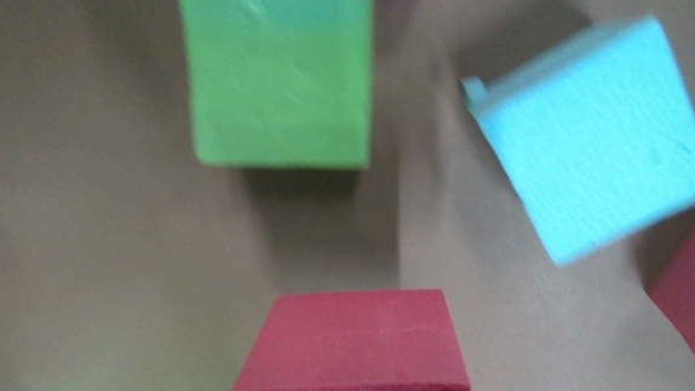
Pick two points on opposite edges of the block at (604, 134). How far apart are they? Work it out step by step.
Actual size ≈ 5.8 cm
Edges: (507, 175), (689, 99)
Apparent size = √((689 - 507)² + (175 - 99)²) = 197 px
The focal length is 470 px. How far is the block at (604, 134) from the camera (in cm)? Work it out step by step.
Depth = focal length · actual size / apparent size = 470 · 5.8 / 197 = 13.8 cm
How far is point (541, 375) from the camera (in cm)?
25.2
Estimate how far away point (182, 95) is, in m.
0.213
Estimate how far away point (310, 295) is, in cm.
16.3
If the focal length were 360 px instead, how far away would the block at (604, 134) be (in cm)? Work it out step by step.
Depth = focal length · actual size / apparent size = 360 · 5.8 / 197 = 10.6 cm
